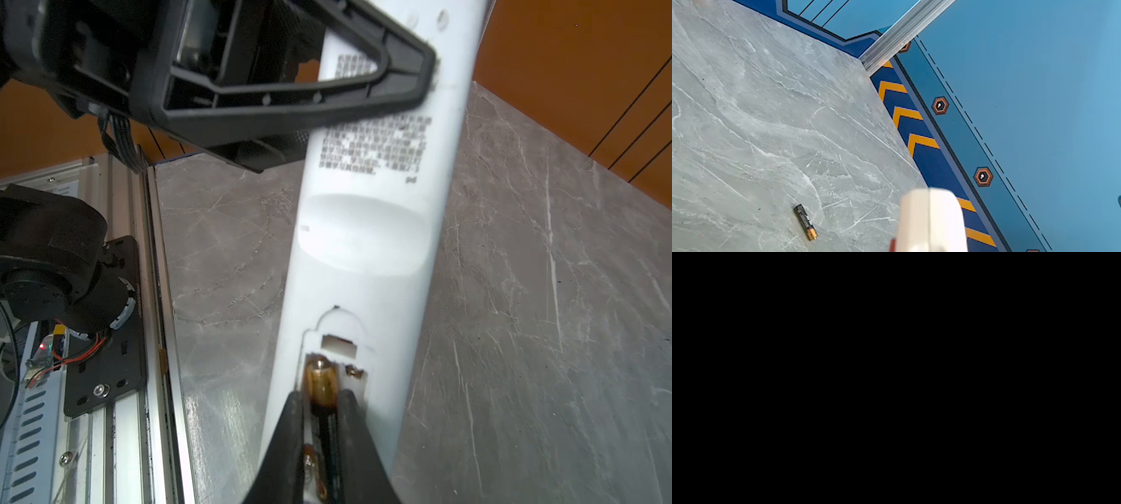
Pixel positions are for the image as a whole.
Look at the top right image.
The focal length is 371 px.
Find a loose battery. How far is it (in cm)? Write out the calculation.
Pixel: (806, 223)
Edges: (796, 204), (814, 240)
Span in pixels = √((814 − 796)² + (240 − 204)²) = 40 px
Actual span ≈ 4.7 cm
Depth = focal length × actual span / span in pixels = 371 × 4.7 / 40 = 43.6 cm
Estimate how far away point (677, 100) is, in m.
0.414
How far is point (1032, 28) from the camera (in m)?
0.865
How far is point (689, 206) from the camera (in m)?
0.351
